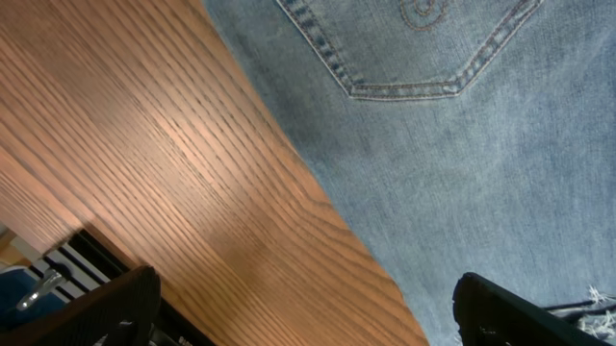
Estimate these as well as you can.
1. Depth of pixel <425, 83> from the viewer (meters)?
Approximately 0.196 meters.
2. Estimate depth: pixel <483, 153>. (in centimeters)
Approximately 21.4 centimeters.
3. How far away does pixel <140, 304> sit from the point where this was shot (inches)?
Approximately 3.4 inches.
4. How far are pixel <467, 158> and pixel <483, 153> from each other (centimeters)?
Approximately 1.1 centimeters.
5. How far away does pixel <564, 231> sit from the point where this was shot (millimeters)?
Approximately 239 millimeters.
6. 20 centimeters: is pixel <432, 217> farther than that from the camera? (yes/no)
Yes.
